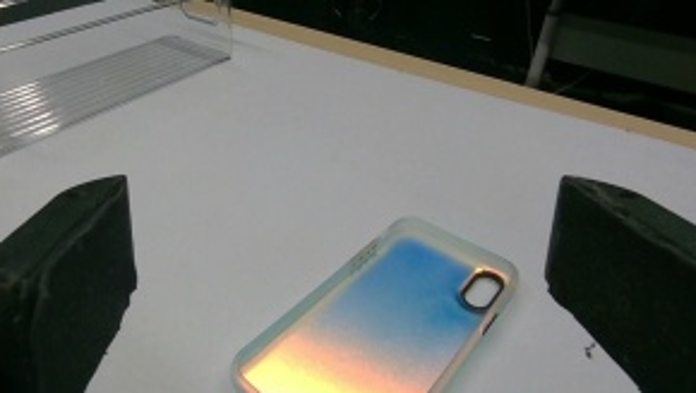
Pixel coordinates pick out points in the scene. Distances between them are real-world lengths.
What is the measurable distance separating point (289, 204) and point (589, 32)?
1558 mm

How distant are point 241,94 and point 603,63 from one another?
149.9 cm

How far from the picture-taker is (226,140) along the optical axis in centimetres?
38.3

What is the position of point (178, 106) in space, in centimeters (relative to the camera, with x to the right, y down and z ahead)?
(-14.1, -7.5, 41.9)

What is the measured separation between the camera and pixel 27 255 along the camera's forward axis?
63 millimetres

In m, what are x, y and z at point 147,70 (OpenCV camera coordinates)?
(-0.185, -0.116, 0.460)

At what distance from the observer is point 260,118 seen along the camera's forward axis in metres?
0.414

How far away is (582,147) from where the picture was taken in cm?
41.6

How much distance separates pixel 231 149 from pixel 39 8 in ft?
0.720

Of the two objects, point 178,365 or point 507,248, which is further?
point 507,248

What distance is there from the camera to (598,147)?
41.8cm

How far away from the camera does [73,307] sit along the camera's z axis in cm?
6.8

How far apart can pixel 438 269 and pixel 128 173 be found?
0.208m

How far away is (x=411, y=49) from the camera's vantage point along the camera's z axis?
2.117 metres

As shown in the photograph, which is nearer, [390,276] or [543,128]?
[390,276]

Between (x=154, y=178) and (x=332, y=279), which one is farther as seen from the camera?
(x=154, y=178)

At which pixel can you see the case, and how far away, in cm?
(380, 341), 25.1 cm

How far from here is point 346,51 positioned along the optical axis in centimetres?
59.8
